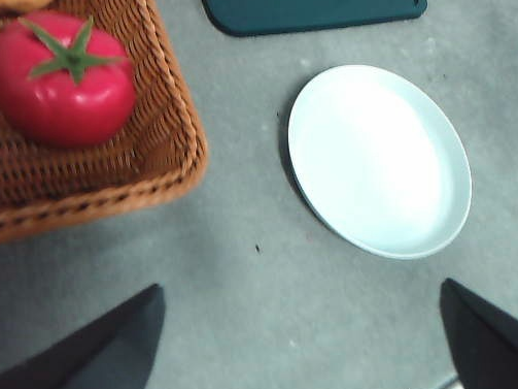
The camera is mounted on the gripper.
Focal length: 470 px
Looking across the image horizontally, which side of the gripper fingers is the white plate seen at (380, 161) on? Right
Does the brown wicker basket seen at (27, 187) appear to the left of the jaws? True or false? True
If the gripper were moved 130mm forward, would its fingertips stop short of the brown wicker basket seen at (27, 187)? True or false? True
